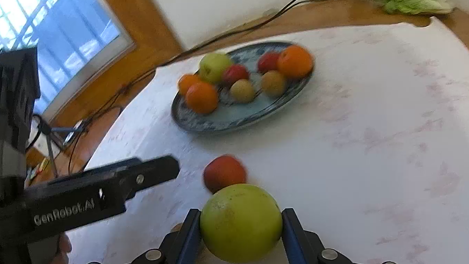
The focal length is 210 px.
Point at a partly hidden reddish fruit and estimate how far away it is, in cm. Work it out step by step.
Location: (226, 171)
Edge pixels: (203, 179), (243, 166)
Apparent size = sqrt((243 - 203)**2 + (179 - 166)**2) = 42 px
Physical size ~ 3.2 cm
Distance from the camera = focal length * physical size / apparent size = 210 * 3.2 / 42 = 16.0 cm
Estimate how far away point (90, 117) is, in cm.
52.6
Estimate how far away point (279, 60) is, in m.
0.190
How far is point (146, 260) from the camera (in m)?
0.072
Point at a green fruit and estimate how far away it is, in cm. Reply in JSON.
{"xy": [241, 224], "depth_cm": 9.8}
